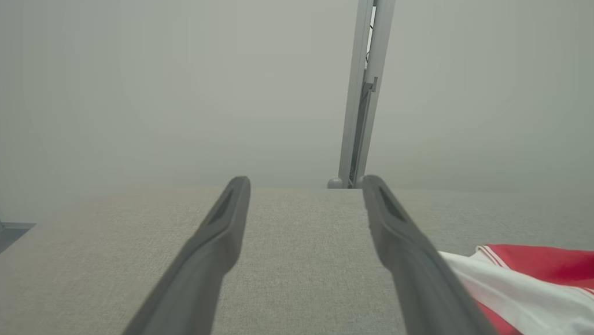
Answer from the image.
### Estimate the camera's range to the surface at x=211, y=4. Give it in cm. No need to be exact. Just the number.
56

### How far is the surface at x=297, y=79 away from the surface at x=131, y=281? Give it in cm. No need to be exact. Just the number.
49

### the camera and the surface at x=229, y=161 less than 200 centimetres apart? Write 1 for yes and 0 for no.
1

